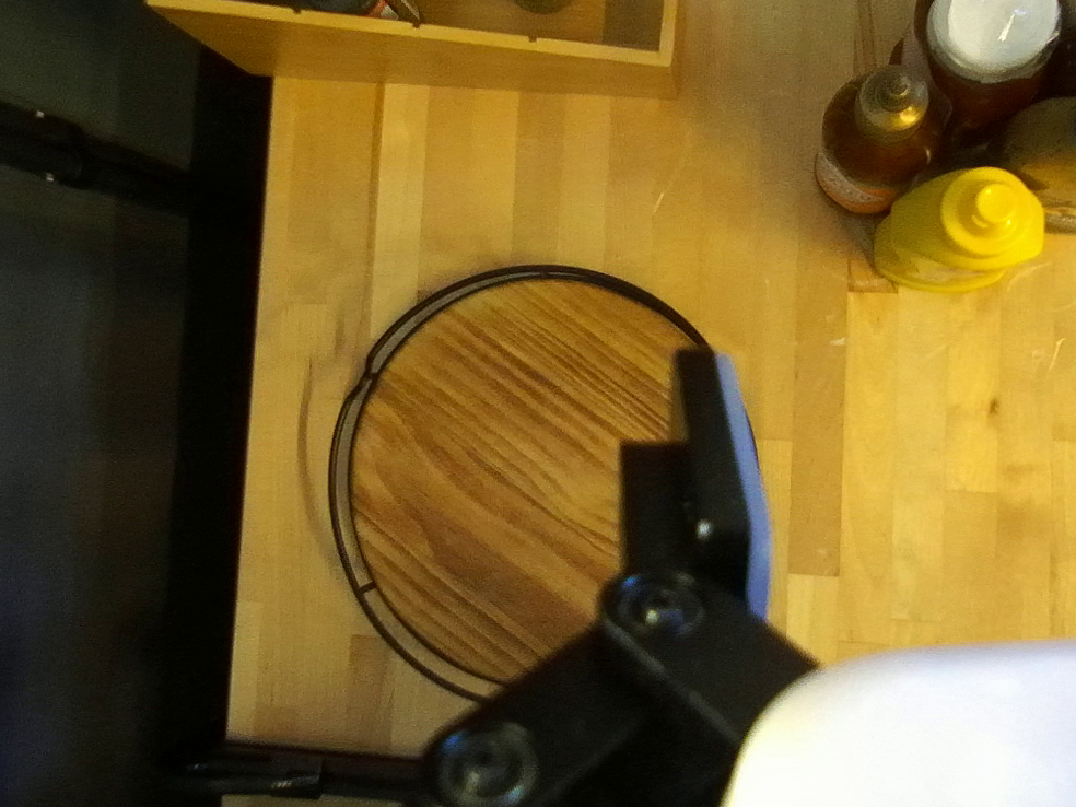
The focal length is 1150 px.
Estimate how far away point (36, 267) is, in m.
0.745
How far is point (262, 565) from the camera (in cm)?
69.3
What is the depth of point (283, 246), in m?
0.708
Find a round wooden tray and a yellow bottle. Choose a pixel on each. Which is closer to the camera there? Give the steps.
Round wooden tray: at (516, 379), depth: about 65.4 cm
Yellow bottle: at (961, 227), depth: about 51.7 cm
Compare the depths: 51.7 < 65.4
Closer to the camera: yellow bottle
